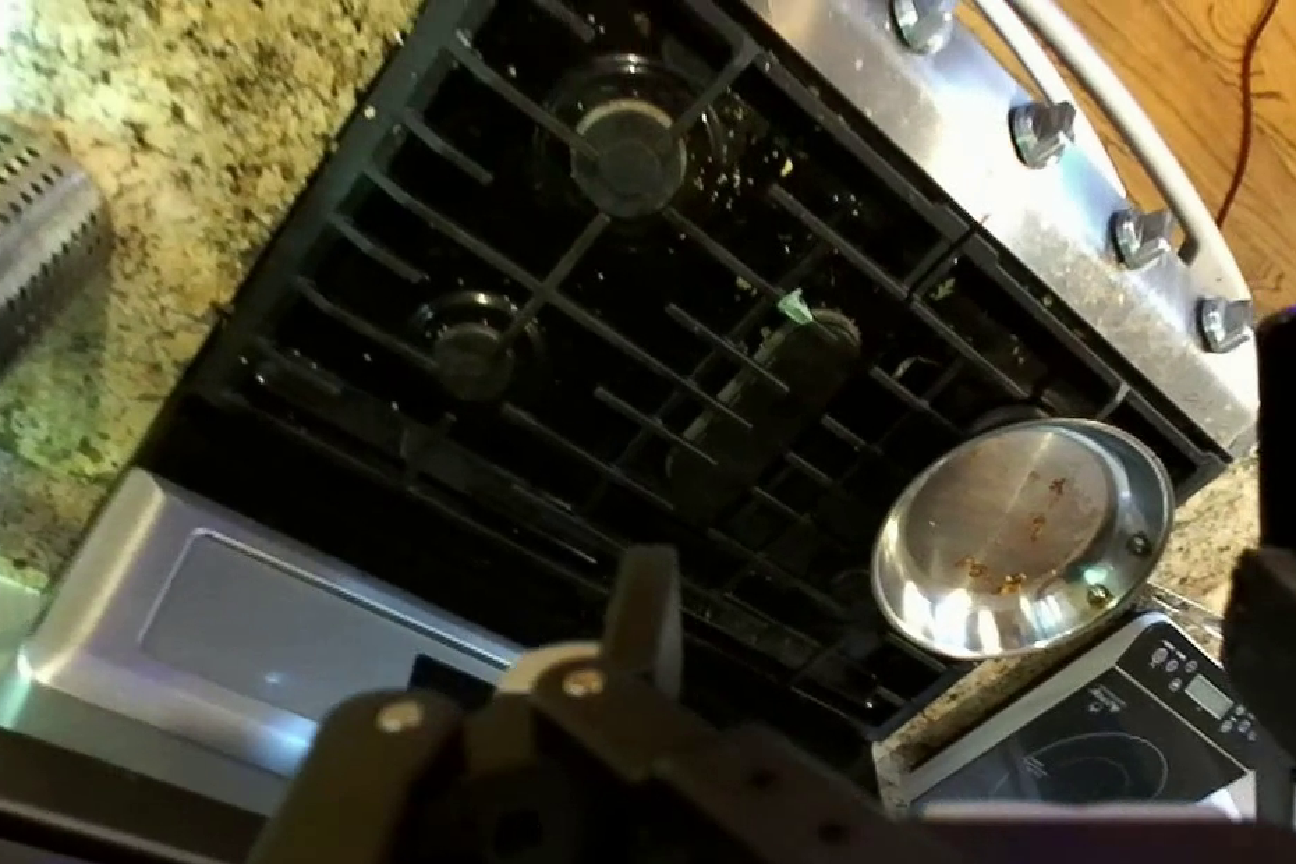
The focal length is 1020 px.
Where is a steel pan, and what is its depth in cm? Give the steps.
Position in the image: (1020, 523)
Opposite edges: (871, 561), (1172, 518)
Size in pixels = sqrt((1172 - 871)^2 + (561 - 518)^2) = 304 px
Physical size: about 26.8 cm
Distance from the camera = focal length * physical size / size in pixels = 1020 * 26.8 / 304 = 89.9 cm
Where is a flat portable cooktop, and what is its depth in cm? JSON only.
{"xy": [1096, 760], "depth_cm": 113.7}
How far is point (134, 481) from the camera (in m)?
0.693
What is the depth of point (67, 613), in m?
0.617
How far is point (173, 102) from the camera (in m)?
0.661
